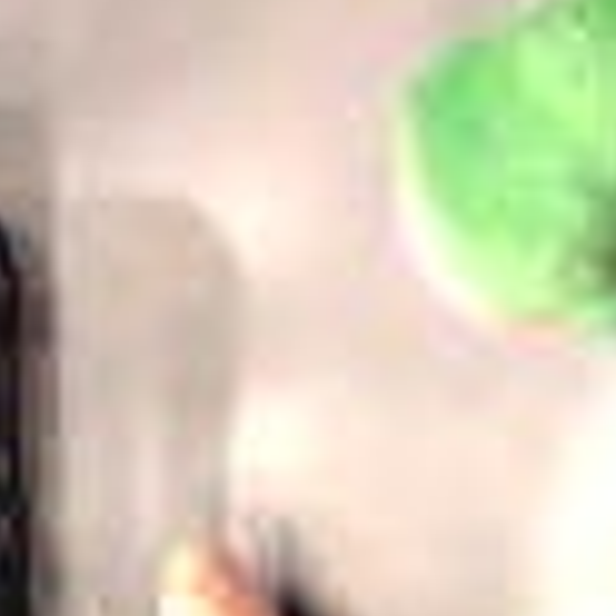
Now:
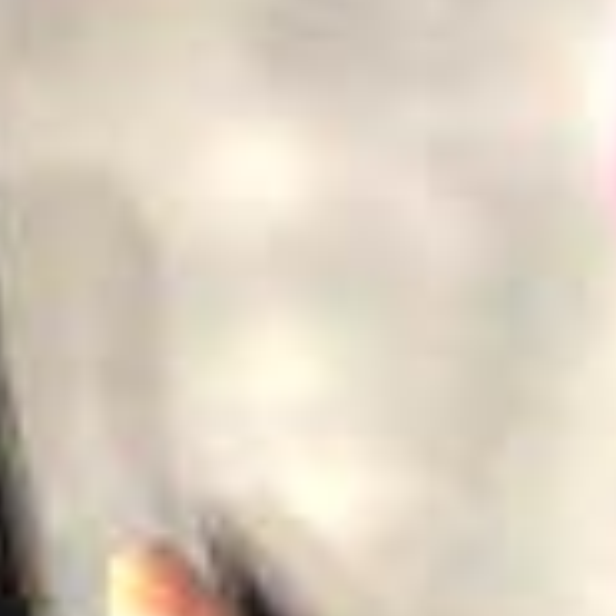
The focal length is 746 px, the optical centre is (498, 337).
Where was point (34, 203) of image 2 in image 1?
[109, 223]
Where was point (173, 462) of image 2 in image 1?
[227, 475]
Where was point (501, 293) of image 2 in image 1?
[553, 351]
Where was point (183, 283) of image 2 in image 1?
[255, 315]
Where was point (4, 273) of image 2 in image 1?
[69, 284]
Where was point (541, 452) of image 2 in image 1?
[574, 484]
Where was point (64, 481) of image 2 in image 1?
[100, 487]
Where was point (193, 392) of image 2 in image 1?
[252, 413]
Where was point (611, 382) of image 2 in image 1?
out of view
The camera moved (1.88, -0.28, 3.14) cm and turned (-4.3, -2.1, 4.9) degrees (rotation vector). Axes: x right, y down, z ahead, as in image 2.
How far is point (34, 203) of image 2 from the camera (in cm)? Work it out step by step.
Same point in image 1: (109, 223)
Lens distortion: too large to triangulate
Depth by eye: about 24.0 cm
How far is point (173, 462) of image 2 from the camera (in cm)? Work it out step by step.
Same point in image 1: (227, 475)
Lens distortion: too large to triangulate
Depth by eye: about 22.0 cm
